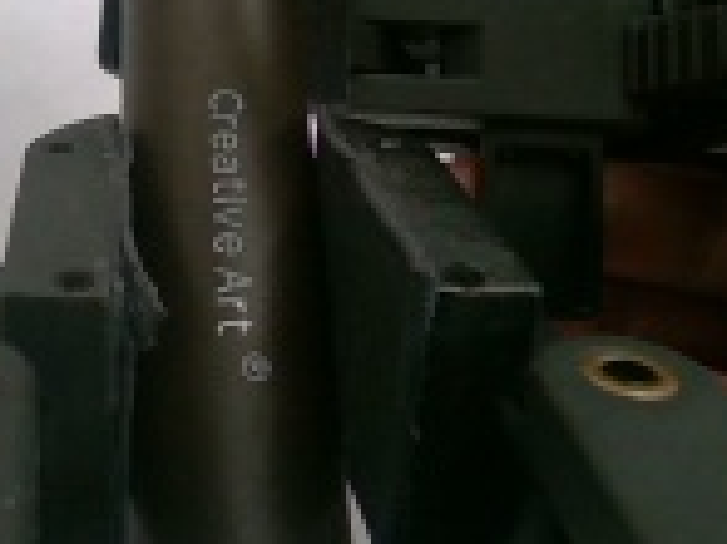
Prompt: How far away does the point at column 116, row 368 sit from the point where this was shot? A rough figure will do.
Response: about 0.07 meters

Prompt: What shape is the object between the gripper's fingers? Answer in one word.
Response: Cylinder

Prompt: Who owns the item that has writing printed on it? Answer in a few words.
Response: Can't tell from the photo.

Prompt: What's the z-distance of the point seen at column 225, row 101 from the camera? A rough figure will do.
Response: about 0.09 meters

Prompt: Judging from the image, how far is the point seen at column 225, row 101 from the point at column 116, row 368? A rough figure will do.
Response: about 0.03 meters

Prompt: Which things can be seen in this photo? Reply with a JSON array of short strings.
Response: ["dark cylinder with white lettering", "black gripper fingers", "dark grey part with a brass-coloured ring", "dark mechanical parts"]

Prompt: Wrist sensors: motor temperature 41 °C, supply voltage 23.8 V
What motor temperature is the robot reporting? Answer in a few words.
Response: 41 °C

